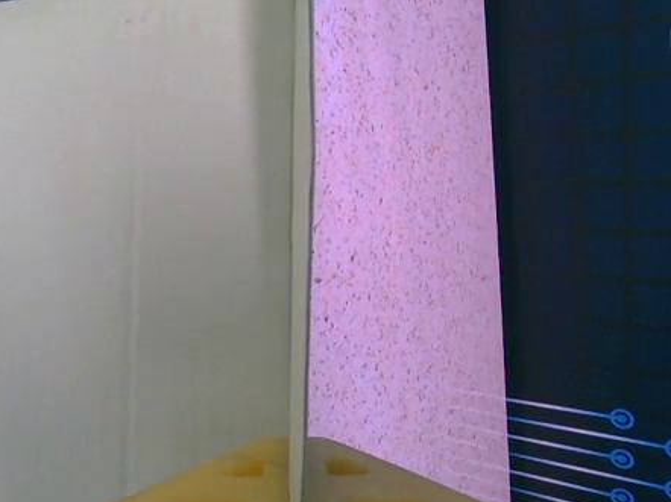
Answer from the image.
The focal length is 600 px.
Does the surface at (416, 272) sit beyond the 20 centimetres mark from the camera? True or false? True
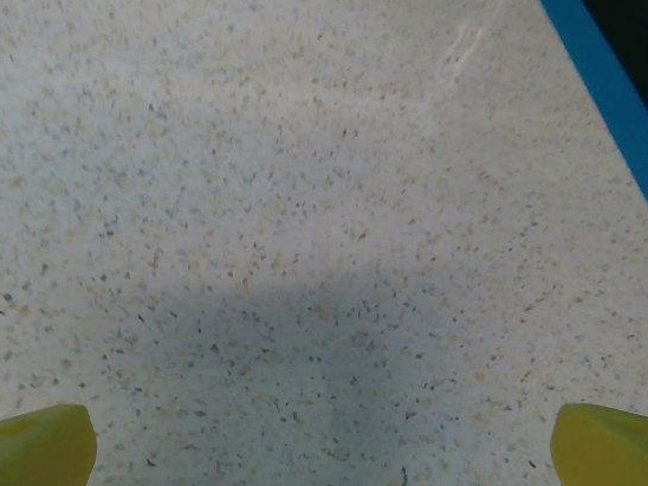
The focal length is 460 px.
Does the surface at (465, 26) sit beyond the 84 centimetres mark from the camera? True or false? False
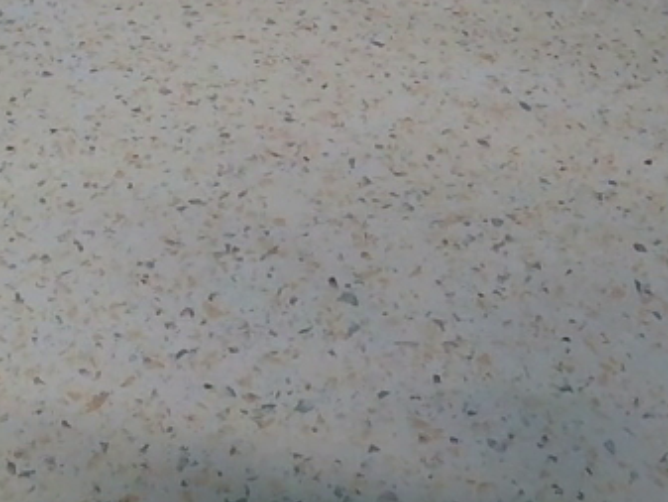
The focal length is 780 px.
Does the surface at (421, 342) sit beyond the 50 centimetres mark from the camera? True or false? False
